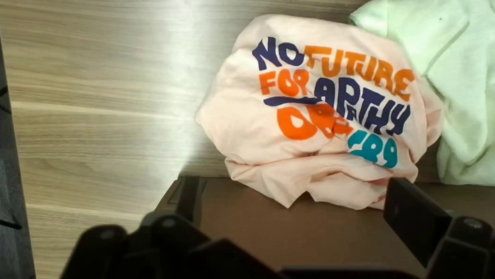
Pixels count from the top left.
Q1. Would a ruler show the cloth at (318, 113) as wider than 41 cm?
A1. no

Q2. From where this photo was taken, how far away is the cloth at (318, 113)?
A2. approx. 37.4 cm

